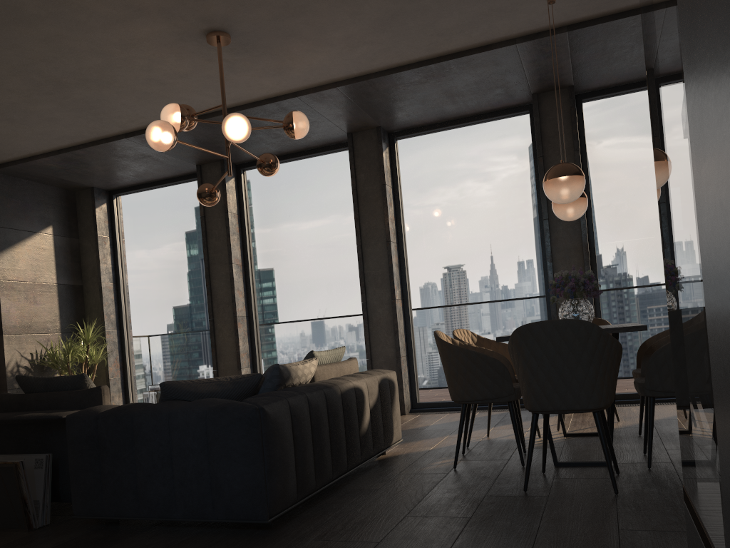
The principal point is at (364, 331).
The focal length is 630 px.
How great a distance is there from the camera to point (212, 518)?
2.81m

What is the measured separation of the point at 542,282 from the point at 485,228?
2.64 ft

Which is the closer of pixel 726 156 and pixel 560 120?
pixel 726 156

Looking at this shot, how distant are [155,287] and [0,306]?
1730 mm

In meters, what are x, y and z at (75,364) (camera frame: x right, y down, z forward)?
(-3.59, 0.41, 7.80)

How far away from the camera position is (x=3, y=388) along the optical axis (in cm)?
690

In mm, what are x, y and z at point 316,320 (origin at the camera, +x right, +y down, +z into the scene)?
(-556, -126, 7168)

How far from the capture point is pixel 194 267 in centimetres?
773

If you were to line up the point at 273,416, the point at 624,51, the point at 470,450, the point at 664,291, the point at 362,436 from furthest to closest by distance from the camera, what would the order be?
1. the point at 664,291
2. the point at 624,51
3. the point at 470,450
4. the point at 362,436
5. the point at 273,416

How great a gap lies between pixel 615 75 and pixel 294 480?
4.86 m

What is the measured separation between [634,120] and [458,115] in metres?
1.68

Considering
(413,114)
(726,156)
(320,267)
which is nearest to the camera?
(726,156)

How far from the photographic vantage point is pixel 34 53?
14.8 ft

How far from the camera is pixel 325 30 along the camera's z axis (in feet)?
14.9

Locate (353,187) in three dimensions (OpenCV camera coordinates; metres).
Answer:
(-0.12, -1.53, 6.66)

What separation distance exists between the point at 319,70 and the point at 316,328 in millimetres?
2905

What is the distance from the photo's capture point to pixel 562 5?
14.6ft

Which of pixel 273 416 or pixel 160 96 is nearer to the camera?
pixel 273 416

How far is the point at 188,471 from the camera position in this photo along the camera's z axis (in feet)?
9.26

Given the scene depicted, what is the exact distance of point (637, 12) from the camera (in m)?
4.60

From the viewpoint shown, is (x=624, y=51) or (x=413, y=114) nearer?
(x=624, y=51)

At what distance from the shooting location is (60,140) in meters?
6.29

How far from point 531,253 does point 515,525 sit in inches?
164
